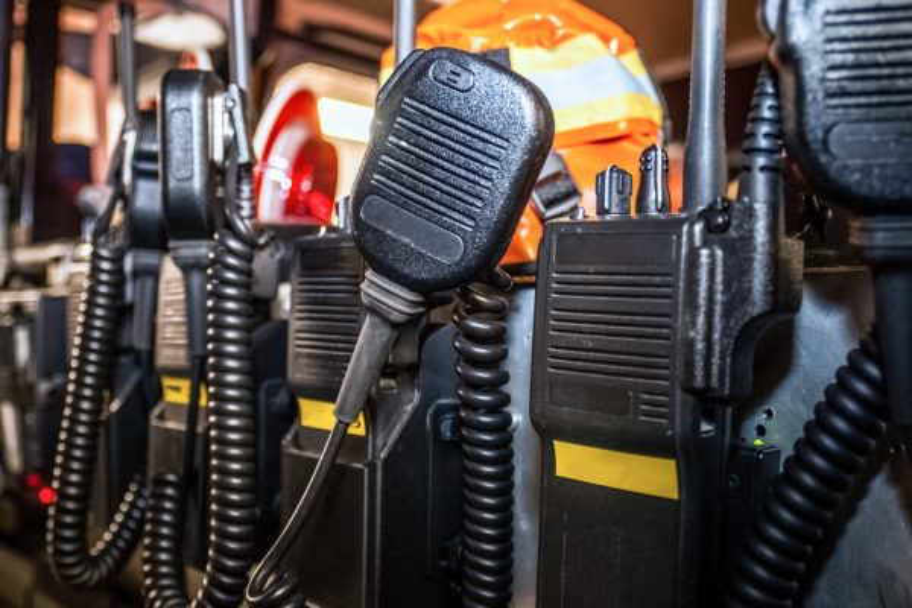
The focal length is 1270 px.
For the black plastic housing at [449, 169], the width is 6.4 centimetres.
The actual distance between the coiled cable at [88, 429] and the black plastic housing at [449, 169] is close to 36.9 centimetres.
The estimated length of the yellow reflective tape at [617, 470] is 4.8 centimetres.
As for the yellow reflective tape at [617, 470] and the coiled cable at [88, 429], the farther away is the coiled cable.
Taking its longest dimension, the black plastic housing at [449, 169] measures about 9.3 centimetres.
